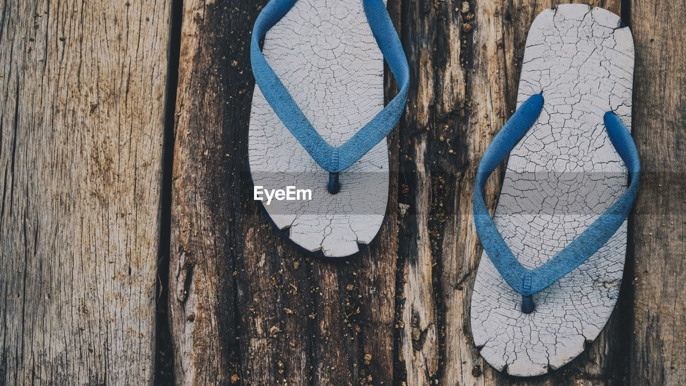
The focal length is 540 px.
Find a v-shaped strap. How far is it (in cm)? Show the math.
Location: (581, 242)
Edge pixels: (523, 310), (605, 112)
Size in pixels = √((605 - 523)² + (310 - 112)²) = 214 px
True size ≈ 14.6 cm
Distance from the camera = focal length × true size / size in pixels = 540 × 14.6 / 214 = 36.8 cm
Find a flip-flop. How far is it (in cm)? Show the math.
Location: (558, 194)
Edge pixels: (526, 376), (588, 7)
Size in pixels = √((588 - 526)² + (376 - 7)²) = 374 px
True size ≈ 27.3 cm
Distance from the camera = focal length × true size / size in pixels = 540 × 27.3 / 374 = 39.4 cm
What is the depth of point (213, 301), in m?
0.386
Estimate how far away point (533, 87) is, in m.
0.403
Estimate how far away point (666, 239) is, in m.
0.389
